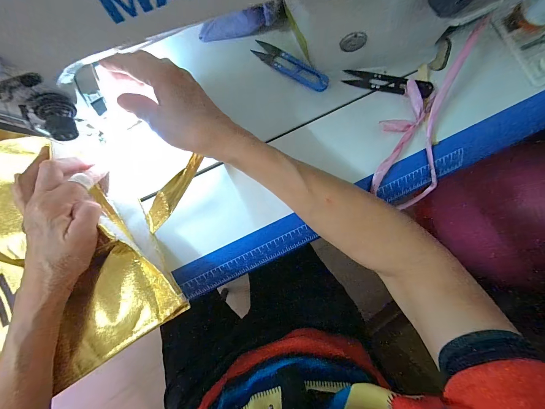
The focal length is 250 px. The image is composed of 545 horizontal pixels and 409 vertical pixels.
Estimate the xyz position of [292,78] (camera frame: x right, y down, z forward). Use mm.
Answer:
(23, -150, 303)

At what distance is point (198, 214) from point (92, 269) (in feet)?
0.394

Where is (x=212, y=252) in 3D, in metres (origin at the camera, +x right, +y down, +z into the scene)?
(-0.068, 0.054, 0.287)

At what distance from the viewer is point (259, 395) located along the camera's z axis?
31.2 centimetres

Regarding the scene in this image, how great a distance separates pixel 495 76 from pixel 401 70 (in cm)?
11.2

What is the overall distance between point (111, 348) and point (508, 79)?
0.522m

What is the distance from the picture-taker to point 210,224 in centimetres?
29.2

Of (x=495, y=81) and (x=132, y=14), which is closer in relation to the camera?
(x=132, y=14)

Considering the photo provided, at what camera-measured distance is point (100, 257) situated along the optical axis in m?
0.267

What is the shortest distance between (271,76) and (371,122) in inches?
5.12

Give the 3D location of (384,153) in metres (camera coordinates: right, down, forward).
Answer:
(0.125, -0.057, 0.283)

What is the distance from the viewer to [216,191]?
0.975ft

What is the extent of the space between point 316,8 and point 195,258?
12.20 inches

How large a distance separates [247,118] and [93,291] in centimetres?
24.9

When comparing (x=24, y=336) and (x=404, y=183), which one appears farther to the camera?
(x=404, y=183)

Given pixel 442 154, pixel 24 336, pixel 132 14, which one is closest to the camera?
pixel 132 14

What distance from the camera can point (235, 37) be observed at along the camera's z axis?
307 millimetres

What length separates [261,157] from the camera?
237 millimetres

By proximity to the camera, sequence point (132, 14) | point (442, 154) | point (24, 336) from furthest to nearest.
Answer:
point (442, 154), point (24, 336), point (132, 14)

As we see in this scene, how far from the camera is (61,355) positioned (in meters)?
0.250

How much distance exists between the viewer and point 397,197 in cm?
30.0

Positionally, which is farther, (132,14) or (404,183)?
(404,183)

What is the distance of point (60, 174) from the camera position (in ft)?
0.841
